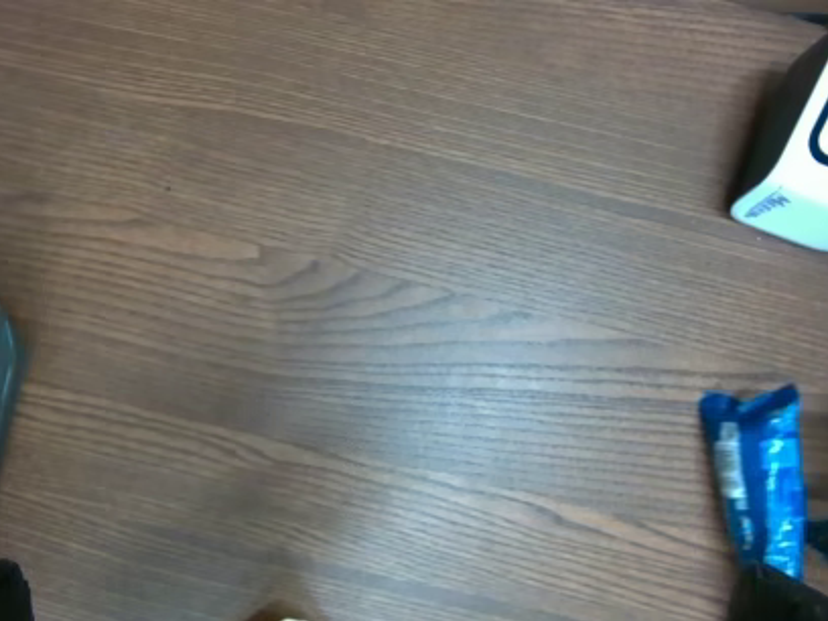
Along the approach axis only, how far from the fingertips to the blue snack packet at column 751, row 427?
0.290 m
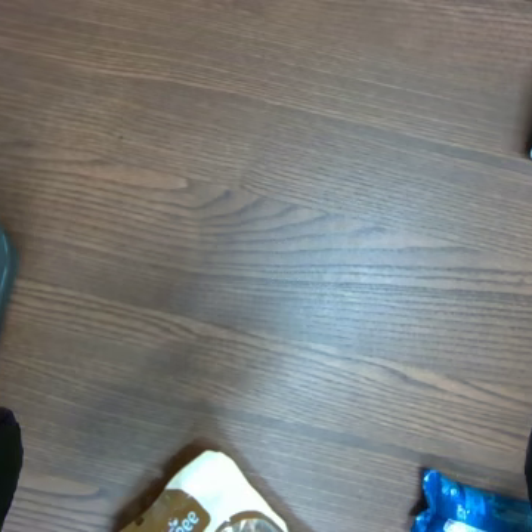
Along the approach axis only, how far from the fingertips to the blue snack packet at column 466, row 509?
0.209 m
